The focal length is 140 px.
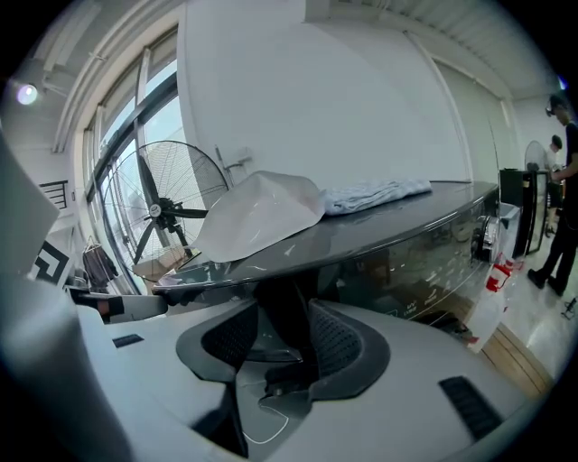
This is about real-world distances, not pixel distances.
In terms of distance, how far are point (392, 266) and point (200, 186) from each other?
84.8cm

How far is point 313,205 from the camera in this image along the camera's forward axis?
0.198m

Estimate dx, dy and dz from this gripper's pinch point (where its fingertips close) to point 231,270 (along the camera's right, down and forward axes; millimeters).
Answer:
(-45, -18, 14)

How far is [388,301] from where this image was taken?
93 millimetres

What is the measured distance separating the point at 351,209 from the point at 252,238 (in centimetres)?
13.6

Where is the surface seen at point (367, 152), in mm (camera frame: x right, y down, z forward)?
(492, -499, 699)

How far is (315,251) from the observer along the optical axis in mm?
110

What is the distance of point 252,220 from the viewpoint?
15.0 cm

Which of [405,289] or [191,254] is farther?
[191,254]

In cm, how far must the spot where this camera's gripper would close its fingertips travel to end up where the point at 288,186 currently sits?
13.6

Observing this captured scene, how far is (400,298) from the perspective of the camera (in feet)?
0.302

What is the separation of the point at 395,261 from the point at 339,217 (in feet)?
0.361

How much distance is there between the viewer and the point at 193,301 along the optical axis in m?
0.114

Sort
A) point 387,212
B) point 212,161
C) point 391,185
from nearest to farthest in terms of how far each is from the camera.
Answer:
point 387,212 < point 391,185 < point 212,161

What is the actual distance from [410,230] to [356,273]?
57mm

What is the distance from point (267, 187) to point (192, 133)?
1.004 metres

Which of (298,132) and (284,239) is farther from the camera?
(298,132)

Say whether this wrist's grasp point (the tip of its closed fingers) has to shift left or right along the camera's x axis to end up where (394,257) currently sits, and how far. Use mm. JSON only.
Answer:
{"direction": "right", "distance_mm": 86}

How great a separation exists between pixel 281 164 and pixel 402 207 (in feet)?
2.394

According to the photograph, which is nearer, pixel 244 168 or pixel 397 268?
pixel 397 268

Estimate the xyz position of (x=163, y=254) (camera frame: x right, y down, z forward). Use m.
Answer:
(-0.913, 0.161, 0.800)

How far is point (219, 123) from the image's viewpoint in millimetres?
672

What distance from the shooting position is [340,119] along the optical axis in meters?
0.652

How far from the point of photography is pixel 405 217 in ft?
0.357

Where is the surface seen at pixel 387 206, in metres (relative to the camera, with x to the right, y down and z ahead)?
(0.138, -0.037, 0.161)

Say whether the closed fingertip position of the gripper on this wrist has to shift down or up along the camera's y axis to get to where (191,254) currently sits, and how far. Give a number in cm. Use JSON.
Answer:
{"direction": "down", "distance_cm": 7.0}

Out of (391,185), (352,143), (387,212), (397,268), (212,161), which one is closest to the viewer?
(397,268)
